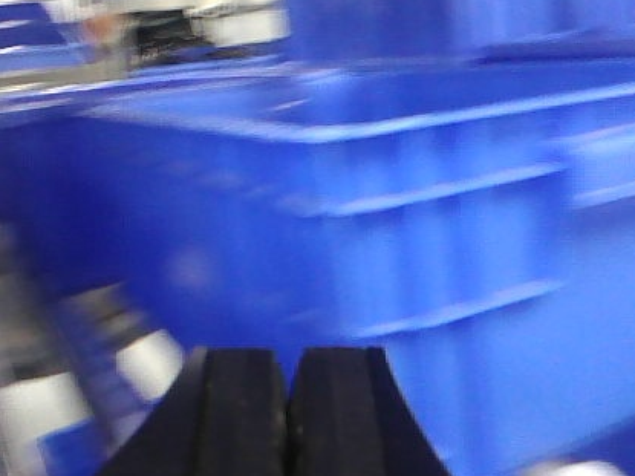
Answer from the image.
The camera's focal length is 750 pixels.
What's the spatial distance between point (x=311, y=268) and the blurred blue box near (x=444, y=233)? Round it. Write numbers in words.
Two inches.
Camera-to-blurred blue box near (x=444, y=233) range? Round it. Write numbers in words.
Twelve inches.
Given point (x=355, y=348) and point (x=427, y=84), return the one closer to the camera.
Point (x=355, y=348).
Which object lies further away from the lens, point (x=409, y=74) or point (x=395, y=51)?
Point (x=395, y=51).
Say the depth of point (x=364, y=103). Round it. Write numbers in words.
Twenty-nine inches.
